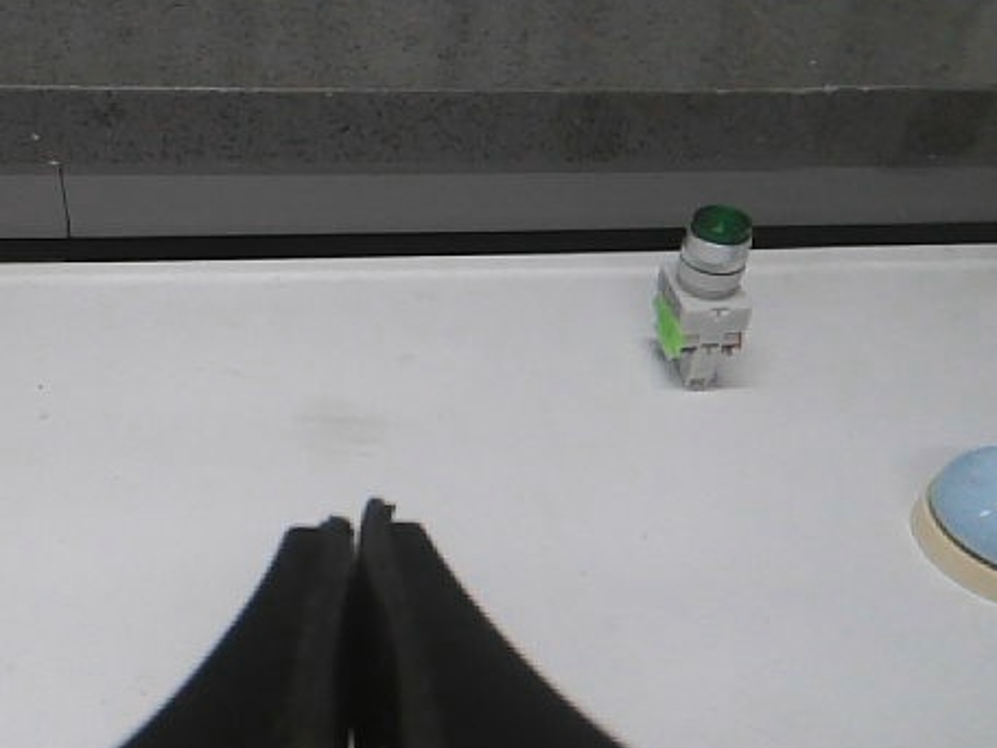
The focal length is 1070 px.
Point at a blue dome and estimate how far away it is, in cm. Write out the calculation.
Location: (984, 506)
Endpoints: (989, 447), (989, 561)
Apparent size = 561 - 447 = 114 px
True size ≈ 4.5 cm
Depth = focal length · true size / apparent size = 1070 · 4.5 / 114 = 42.2 cm
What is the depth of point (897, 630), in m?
0.391
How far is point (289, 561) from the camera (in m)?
0.111
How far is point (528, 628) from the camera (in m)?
0.385
